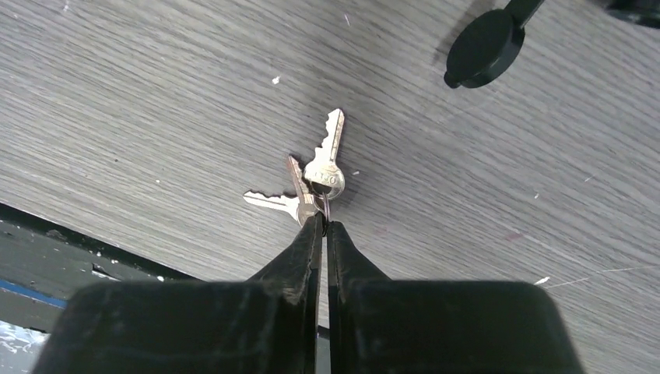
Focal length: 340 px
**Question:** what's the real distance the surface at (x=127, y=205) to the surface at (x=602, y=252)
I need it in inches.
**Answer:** Looks like 9.0 inches.

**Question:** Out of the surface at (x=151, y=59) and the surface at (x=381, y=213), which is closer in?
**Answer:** the surface at (x=151, y=59)

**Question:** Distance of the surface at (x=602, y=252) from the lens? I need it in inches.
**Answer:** Its depth is about 6.1 inches.

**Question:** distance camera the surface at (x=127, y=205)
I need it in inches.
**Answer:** About 6.6 inches.

